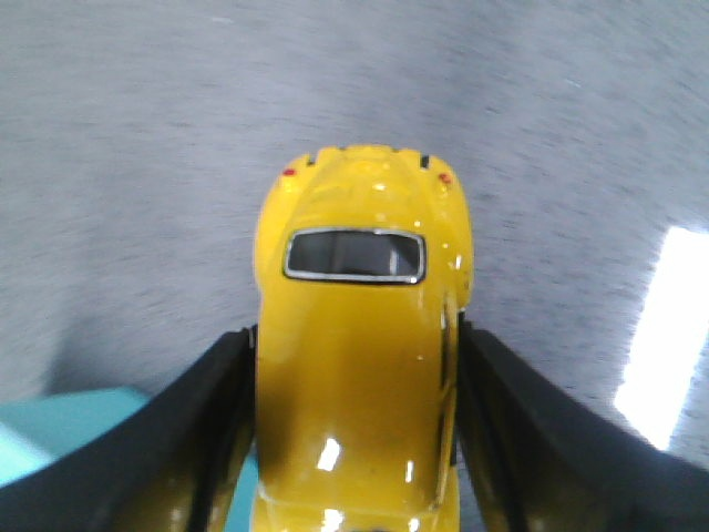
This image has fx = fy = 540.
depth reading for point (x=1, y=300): 357 mm
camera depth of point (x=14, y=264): 354 mm
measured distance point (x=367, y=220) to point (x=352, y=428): 39 mm
